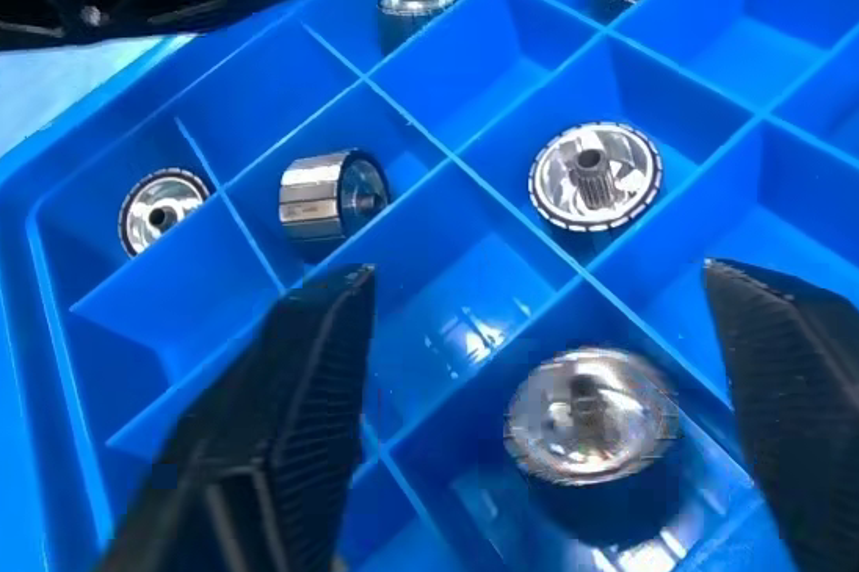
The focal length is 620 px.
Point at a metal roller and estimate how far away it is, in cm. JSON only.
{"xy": [166, 196], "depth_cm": 19.8}
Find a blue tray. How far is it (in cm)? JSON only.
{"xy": [762, 63], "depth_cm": 19.3}
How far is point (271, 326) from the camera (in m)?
0.08
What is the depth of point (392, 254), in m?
0.17
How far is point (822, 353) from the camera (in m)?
0.07
